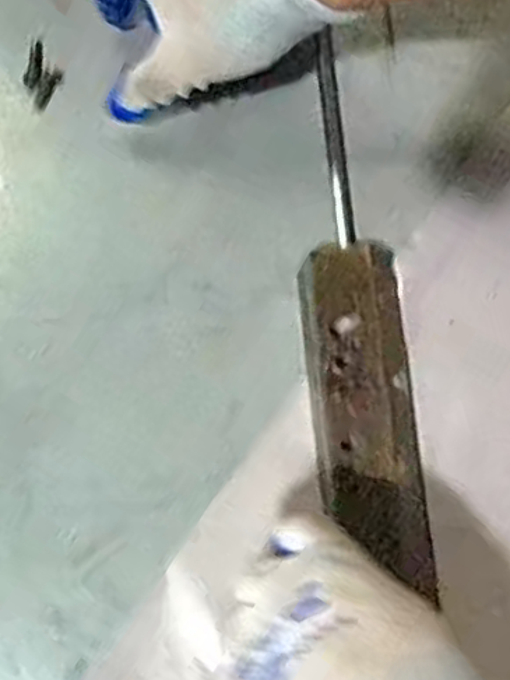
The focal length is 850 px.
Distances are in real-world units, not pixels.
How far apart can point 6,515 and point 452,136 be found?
33.7 cm

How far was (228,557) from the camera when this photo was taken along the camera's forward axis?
0.459 metres

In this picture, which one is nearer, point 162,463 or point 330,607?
point 330,607

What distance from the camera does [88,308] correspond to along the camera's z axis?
1.575ft

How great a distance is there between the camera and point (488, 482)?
476 mm

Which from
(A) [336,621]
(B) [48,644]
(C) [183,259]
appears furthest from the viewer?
(C) [183,259]

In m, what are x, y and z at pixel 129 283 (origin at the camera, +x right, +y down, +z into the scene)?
(-0.072, -0.032, 0.486)

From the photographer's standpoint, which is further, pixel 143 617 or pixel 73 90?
pixel 73 90

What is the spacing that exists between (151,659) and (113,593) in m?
0.039

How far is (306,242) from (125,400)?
0.136 m

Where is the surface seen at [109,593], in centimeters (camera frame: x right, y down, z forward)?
(-7.8, 13.5, 45.2)

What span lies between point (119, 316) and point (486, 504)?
0.748 feet

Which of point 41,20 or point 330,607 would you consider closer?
point 330,607

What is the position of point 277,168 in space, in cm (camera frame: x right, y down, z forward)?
(1.3, -9.9, 49.7)

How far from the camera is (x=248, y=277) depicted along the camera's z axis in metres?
0.488

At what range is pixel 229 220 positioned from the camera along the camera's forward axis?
19.48 inches

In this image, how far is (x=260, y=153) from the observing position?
498mm

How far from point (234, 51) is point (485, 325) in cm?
20.7

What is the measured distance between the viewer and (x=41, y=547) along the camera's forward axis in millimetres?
454

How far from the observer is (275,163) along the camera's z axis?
0.497 m

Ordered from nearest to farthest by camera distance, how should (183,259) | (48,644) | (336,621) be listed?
(336,621)
(48,644)
(183,259)

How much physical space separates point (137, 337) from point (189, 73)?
14.5 cm

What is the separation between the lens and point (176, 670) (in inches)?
17.41
